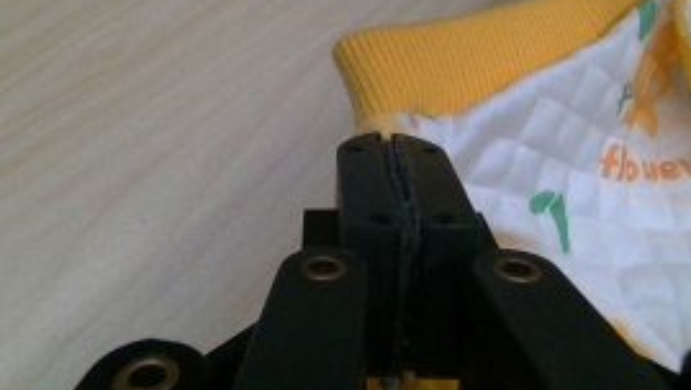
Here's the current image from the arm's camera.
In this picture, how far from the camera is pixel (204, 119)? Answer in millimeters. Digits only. 193
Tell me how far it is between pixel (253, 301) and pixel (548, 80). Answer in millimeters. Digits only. 105
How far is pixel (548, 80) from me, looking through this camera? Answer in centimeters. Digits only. 12.0
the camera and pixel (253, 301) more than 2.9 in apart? yes
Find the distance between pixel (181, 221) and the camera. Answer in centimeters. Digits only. 17.8
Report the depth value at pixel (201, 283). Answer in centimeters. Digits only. 17.1
